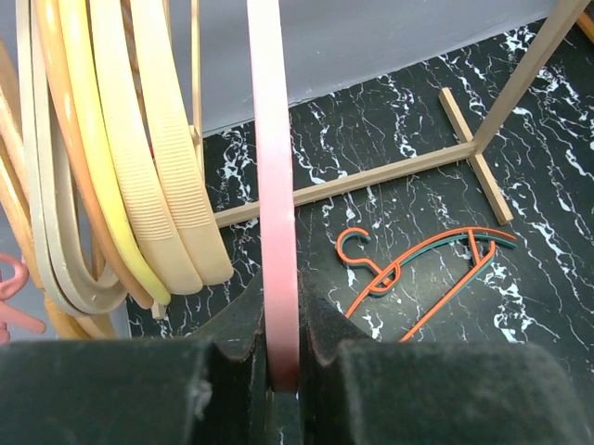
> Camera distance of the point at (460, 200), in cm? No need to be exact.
62 centimetres.
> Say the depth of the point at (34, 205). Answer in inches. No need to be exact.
6 inches.
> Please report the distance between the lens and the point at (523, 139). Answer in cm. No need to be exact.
64 centimetres.
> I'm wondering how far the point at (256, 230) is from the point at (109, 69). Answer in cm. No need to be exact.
50 centimetres.
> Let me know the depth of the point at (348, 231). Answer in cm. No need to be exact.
59 centimetres.
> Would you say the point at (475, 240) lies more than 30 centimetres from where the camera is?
Yes.
